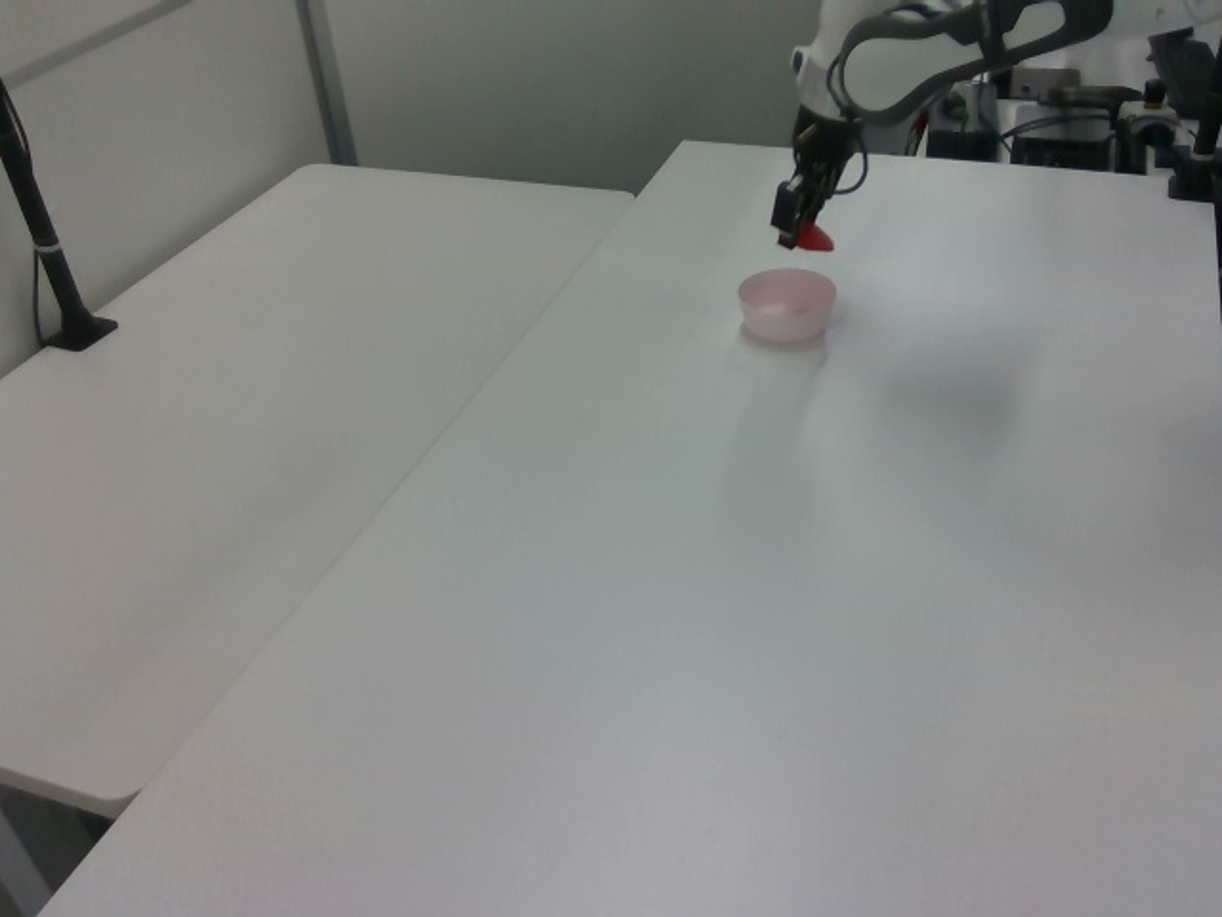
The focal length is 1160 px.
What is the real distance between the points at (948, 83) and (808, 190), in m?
0.272
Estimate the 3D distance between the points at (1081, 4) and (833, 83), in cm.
29.4
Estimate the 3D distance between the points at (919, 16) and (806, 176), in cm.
23.6
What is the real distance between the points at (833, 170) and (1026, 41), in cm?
34.0
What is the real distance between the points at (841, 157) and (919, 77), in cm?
21.7
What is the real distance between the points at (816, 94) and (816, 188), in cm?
11.7
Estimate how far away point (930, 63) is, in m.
1.074
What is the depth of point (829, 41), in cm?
121.4
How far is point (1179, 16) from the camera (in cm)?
98.7
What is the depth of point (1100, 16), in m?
0.989
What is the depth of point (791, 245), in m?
1.388
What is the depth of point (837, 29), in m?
1.198
